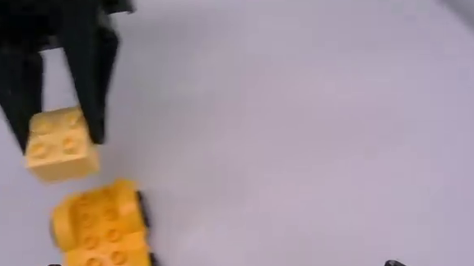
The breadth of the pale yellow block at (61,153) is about 33mm.
